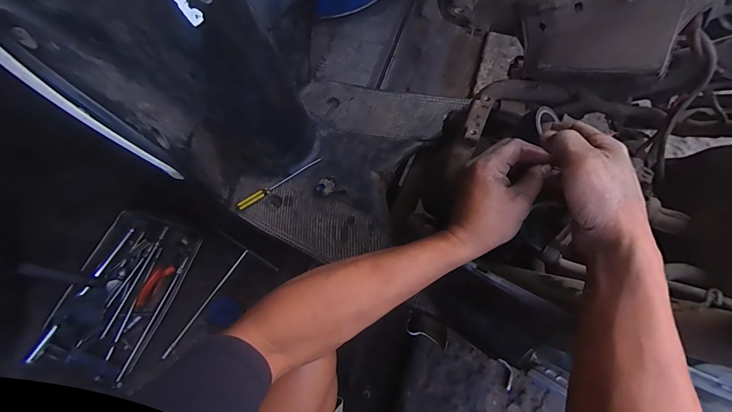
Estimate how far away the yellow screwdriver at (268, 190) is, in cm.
65.9
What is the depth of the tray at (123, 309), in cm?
80.2
